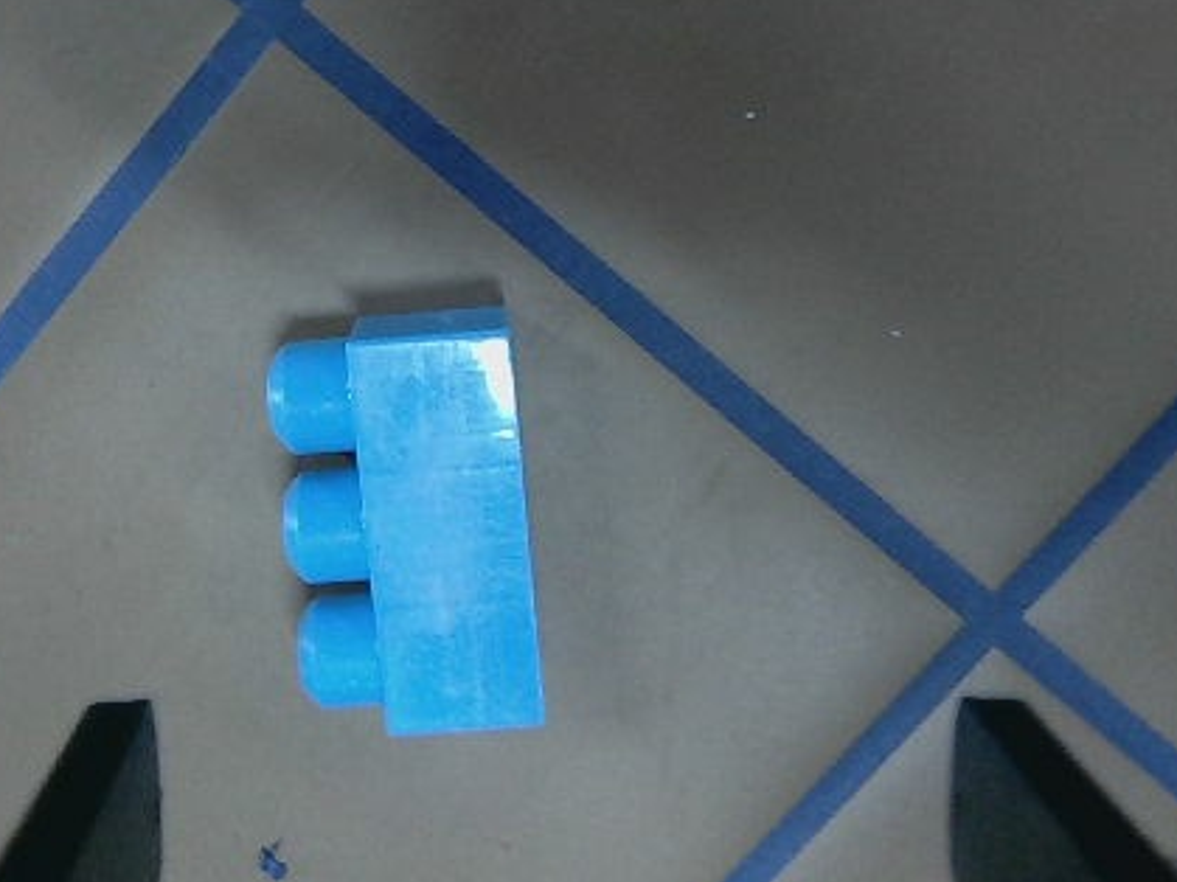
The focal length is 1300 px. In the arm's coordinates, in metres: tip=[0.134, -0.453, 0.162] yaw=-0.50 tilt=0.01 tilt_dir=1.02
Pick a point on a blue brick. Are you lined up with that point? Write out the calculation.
Blue brick: at (414, 518)
Spot straight below the gripper: (521, 452)
Error right in the picture ≈ -0.024 m
Error up in the picture ≈ -0.016 m
Picture right, in the arm's axes = (cos(yaw), sin(yaw)) = (cos(-0.50), sin(-0.50)) = (0.878, -0.479)
Picture up, in the arm's axes = (-sin(yaw), cos(yaw)) = (0.479, 0.878)
Move = error right · picture right + error up · picture up = -0.024 · (0.878, -0.479) + (-0.016) · (0.479, 0.878) = (-0.029, -0.003) m
Goal = tip + move = (0.134, -0.453) + (-0.029, -0.003) = (0.105, -0.456) m
Distance to move = √((-0.029)² + (-0.003)²) = 0.029 m
Lined up (within 0.02 m)? 0.029 ≥ 0.02, so no
